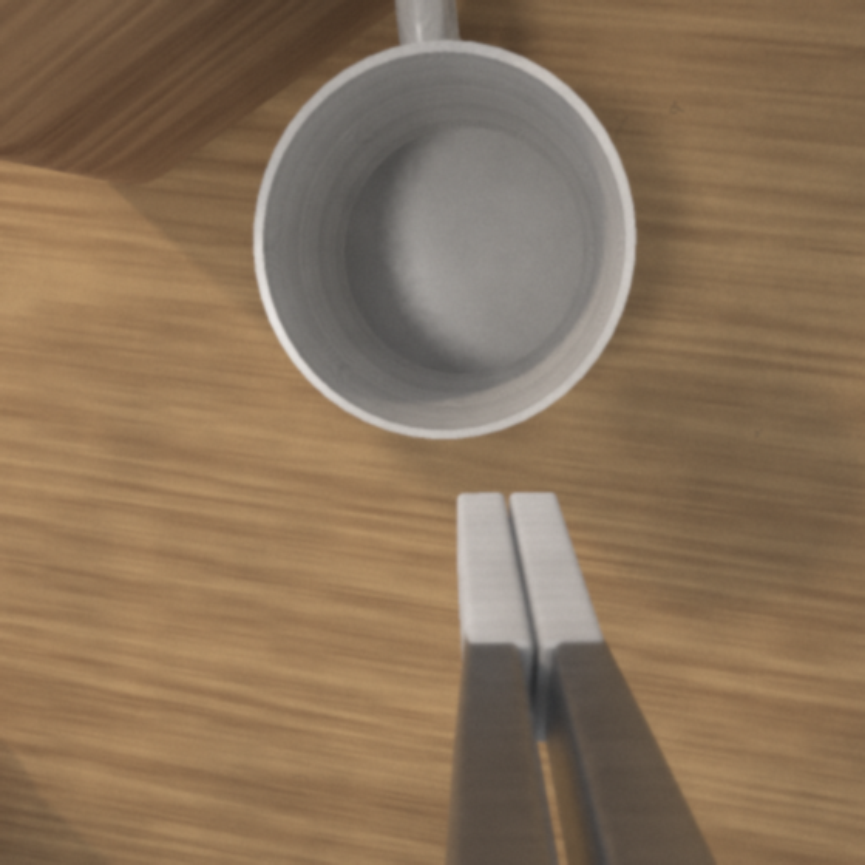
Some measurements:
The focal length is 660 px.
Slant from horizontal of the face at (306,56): 90°
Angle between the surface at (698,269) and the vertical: 90°
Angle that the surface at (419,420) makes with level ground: 89°
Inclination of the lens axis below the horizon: 74°
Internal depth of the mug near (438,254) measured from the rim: 6.3 cm
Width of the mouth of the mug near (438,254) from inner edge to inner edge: 6.8 cm
